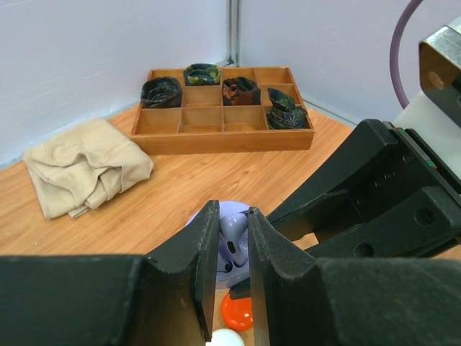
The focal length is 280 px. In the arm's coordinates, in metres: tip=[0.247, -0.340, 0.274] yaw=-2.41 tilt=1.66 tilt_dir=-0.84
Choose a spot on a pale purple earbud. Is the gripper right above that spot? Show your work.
Pale purple earbud: at (232, 234)
Spot straight below the gripper: (233, 210)
Gap right in the picture ≈ -0.001 m
Gap up in the picture ≈ -0.013 m
Picture right, in the arm's axes = (cos(yaw), sin(yaw)) = (cos(-2.41), sin(-2.41)) = (-0.744, -0.668)
Picture up, in the arm's axes = (-sin(yaw), cos(yaw)) = (0.668, -0.744)
Move = gap right * picture right + gap up * picture up = -0.001 * (-0.744, -0.668) + (-0.013) * (0.668, -0.744) = (-0.008, 0.010) m
Target = tip + move = (0.247, -0.340) + (-0.008, 0.010) = (0.239, -0.330) m
Length of the move = sqrt((-0.008)^2 + 0.010^2) = 0.013 m
Lined up (within 0.02 m)? 0.013 < 0.02, so yes
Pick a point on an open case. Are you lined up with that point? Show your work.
Open case: at (232, 272)
Spot straight below the gripper: (233, 210)
Gap right in the picture ≈ 0.000 m
Gap up in the picture ≈ -0.023 m
Picture right, in the arm's axes = (cos(yaw), sin(yaw)) = (cos(-2.41), sin(-2.41)) = (-0.744, -0.668)
Picture up, in the arm's axes = (-sin(yaw), cos(yaw)) = (0.668, -0.744)
Move = gap right * picture right + gap up * picture up = 0.000 * (-0.744, -0.668) + (-0.023) * (0.668, -0.744) = (-0.015, 0.017) m
Target = tip + move = (0.247, -0.340) + (-0.015, 0.017) = (0.232, -0.323) m
Length of the move = sqrt((-0.015)^2 + 0.017^2) = 0.023 m
Lined up (within 0.02 m)? 0.023 >= 0.02, so no
